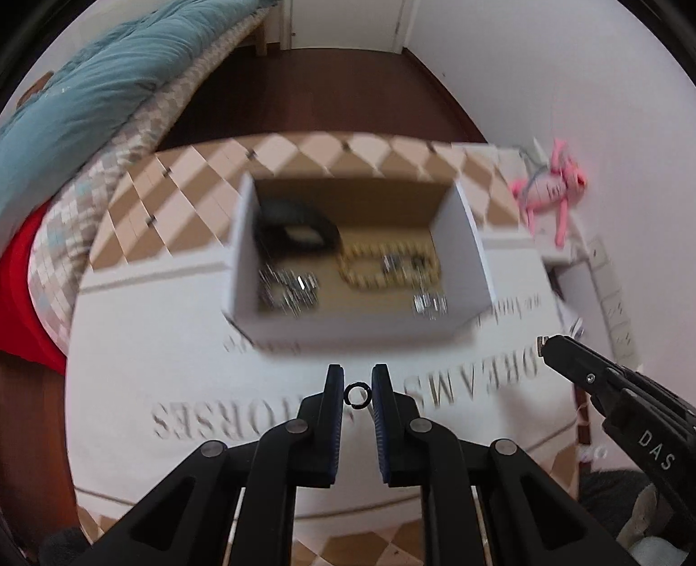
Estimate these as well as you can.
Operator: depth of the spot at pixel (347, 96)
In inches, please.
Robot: 46.8
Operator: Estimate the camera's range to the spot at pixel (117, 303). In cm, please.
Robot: 21.4
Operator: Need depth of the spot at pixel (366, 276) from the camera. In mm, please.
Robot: 248
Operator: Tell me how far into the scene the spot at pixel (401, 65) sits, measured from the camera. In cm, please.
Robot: 150.6
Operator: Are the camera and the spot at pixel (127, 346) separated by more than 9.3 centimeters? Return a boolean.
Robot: True
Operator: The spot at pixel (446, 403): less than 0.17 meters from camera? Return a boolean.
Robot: False
